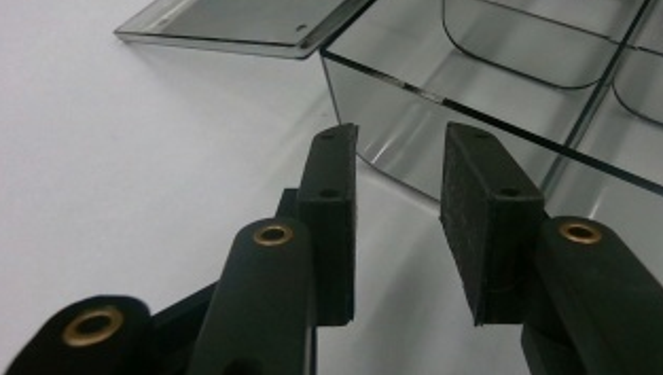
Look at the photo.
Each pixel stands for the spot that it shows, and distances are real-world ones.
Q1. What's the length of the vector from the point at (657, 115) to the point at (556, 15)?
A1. distance from the point at (657, 115) to the point at (556, 15) is roughly 5.8 cm

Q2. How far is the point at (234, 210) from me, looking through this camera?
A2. The estimated depth of the point at (234, 210) from the camera is 14.7 cm.

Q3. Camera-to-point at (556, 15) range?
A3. Seen from the camera, the point at (556, 15) lies at a depth of 17.1 cm.

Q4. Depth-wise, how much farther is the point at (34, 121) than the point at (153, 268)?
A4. From the camera, the point at (34, 121) is more distant than the point at (153, 268) by 4.5 cm.

